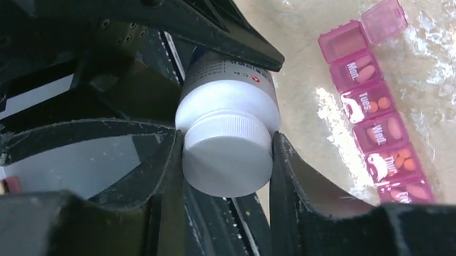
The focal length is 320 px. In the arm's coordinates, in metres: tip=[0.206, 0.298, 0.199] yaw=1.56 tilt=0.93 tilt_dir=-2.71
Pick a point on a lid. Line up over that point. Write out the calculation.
Lid: at (227, 147)
Where the gripper would land: (229, 138)
Error right in the image ≈ 0.011 m
Error up in the image ≈ 0.001 m
Image right, in the arm's axes = (cos(yaw), sin(yaw)) = (cos(1.56), sin(1.56)) = (0.011, 1.000)
Image up, in the arm's axes = (-sin(yaw), cos(yaw)) = (-1.000, 0.011)
Move = error right * image right + error up * image up = 0.011 * (0.011, 1.000) + 0.001 * (-1.000, 0.011) = (-0.001, 0.011) m
Goal = tip + move = (0.206, 0.298) + (-0.001, 0.011) = (0.205, 0.309) m
Distance to move = sqrt((-0.001)^2 + 0.011^2) = 0.011 m
Already lined up (within 0.02 m)? 0.011 < 0.02, so yes
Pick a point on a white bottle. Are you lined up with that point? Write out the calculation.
White bottle: at (227, 113)
Where the gripper would land: (229, 138)
Error right in the image ≈ 0.008 m
Error up in the image ≈ 0.014 m
Image right, in the arm's axes = (cos(yaw), sin(yaw)) = (cos(1.56), sin(1.56)) = (0.011, 1.000)
Image up, in the arm's axes = (-sin(yaw), cos(yaw)) = (-1.000, 0.011)
Move = error right * image right + error up * image up = 0.008 * (0.011, 1.000) + 0.014 * (-1.000, 0.011) = (-0.014, 0.008) m
Goal = tip + move = (0.206, 0.298) + (-0.014, 0.008) = (0.192, 0.306) m
Distance to move = sqrt((-0.014)^2 + 0.008^2) = 0.016 m
Lined up (within 0.02 m)? 0.016 < 0.02, so yes
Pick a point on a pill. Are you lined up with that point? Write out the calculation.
Pill: at (365, 73)
Where the gripper would land: (229, 138)
Error right in the image ≈ 0.037 m
Error up in the image ≈ 0.033 m
Image right, in the arm's axes = (cos(yaw), sin(yaw)) = (cos(1.56), sin(1.56)) = (0.011, 1.000)
Image up, in the arm's axes = (-sin(yaw), cos(yaw)) = (-1.000, 0.011)
Move = error right * image right + error up * image up = 0.037 * (0.011, 1.000) + 0.033 * (-1.000, 0.011) = (-0.033, 0.037) m
Goal = tip + move = (0.206, 0.298) + (-0.033, 0.037) = (0.173, 0.335) m
Distance to move = sqrt((-0.033)^2 + 0.037^2) = 0.050 m
Lined up (within 0.02 m)? 0.050 >= 0.02, so no
